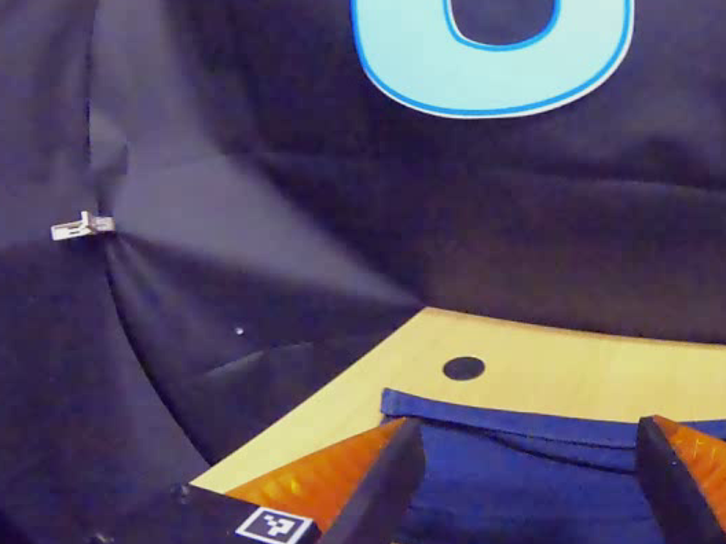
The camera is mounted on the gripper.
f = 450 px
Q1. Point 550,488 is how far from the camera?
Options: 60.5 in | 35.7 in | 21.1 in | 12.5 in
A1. 12.5 in

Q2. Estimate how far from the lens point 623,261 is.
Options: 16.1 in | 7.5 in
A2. 16.1 in

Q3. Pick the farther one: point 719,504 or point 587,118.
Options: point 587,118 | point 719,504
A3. point 587,118

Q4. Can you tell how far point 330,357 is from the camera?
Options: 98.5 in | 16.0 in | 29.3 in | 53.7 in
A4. 29.3 in

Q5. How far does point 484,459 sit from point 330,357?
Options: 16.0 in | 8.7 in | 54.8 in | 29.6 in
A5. 16.0 in

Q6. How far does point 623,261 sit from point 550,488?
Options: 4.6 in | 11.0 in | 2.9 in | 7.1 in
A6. 11.0 in

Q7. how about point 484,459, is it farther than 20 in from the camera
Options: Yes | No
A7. No

